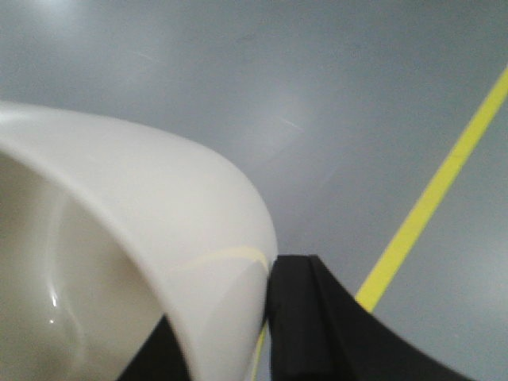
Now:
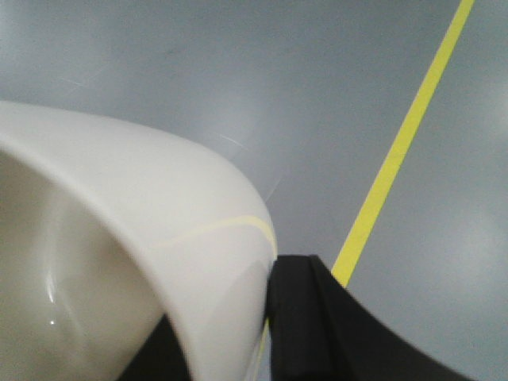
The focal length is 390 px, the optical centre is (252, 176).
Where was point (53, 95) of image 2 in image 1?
[119, 74]
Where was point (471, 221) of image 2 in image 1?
out of view
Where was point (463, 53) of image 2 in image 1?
out of view
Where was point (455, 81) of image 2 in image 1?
out of view
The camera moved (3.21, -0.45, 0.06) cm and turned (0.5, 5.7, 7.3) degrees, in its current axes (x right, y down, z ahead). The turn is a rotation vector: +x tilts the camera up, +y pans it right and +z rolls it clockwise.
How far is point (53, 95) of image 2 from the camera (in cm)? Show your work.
Same point in image 1: (119, 74)
Lens distortion: small
Without the rotation = (119, 74) rotated by (-0.5, -5.7, -7.3) degrees = (62, 94)
Shift in x = 62 - 53 = 9 px, too small to triangulate
Depth by eye ≈ 163.9 cm
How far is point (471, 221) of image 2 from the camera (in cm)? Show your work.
Same point in image 1: out of view, so can't triangulate
Depth by eye ≈ 118.0 cm
